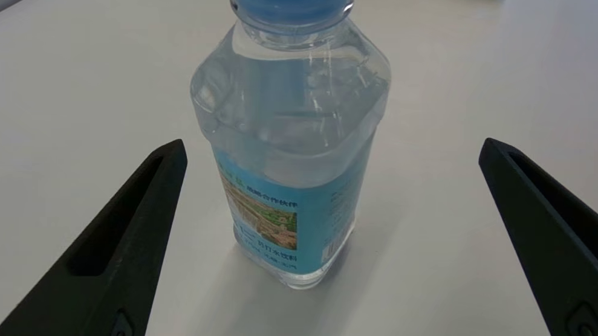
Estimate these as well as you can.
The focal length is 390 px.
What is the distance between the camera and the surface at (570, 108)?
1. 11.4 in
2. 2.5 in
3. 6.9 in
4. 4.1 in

1. 11.4 in

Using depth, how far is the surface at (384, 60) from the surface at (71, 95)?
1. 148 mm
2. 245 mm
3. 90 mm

2. 245 mm

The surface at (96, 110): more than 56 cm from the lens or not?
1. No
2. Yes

1. No

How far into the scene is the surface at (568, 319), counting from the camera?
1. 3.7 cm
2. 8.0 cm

2. 8.0 cm

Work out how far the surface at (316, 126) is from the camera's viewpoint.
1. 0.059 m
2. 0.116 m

2. 0.116 m

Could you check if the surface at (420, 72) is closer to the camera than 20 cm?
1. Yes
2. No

2. No

